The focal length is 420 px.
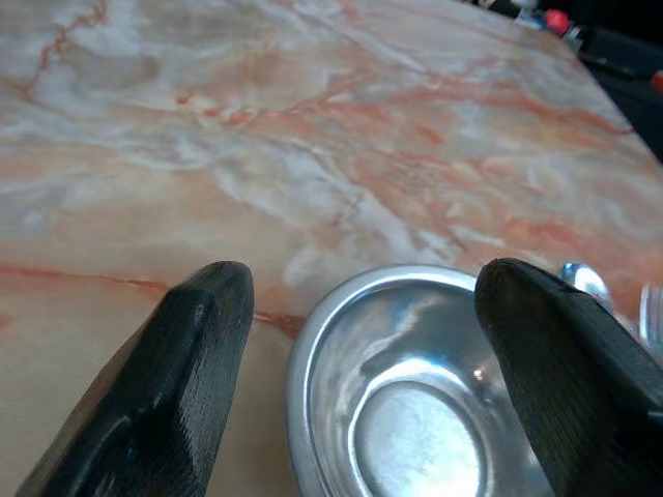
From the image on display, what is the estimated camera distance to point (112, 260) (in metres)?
0.194

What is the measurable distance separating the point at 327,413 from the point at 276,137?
0.199 metres

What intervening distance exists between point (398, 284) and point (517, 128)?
12.70 inches

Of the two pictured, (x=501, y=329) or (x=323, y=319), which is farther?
(x=323, y=319)

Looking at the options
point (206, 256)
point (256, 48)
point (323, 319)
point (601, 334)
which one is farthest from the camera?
point (256, 48)

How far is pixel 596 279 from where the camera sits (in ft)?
0.777

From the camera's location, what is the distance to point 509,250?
0.903ft

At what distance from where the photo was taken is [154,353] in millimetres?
63

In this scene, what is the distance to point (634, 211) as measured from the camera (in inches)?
14.15

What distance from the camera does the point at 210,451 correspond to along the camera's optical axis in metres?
0.073

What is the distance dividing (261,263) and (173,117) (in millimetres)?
138

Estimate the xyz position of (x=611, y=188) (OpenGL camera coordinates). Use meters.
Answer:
(0.251, 0.055, -0.379)

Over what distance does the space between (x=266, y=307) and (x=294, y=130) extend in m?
0.159

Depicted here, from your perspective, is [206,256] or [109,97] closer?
[206,256]

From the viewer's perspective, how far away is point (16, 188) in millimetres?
209

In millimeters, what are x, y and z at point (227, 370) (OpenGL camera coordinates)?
(-21, -23, -82)

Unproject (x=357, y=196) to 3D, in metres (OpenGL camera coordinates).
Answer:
(0.016, 0.035, -0.274)

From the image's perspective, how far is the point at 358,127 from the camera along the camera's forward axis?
13.24 inches

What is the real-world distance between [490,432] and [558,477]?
0.116m

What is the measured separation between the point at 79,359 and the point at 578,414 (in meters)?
0.165

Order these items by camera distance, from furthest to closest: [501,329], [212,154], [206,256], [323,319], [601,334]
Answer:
[212,154] > [206,256] > [323,319] > [501,329] > [601,334]

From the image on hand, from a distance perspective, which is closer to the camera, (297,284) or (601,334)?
(601,334)

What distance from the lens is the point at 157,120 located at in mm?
277
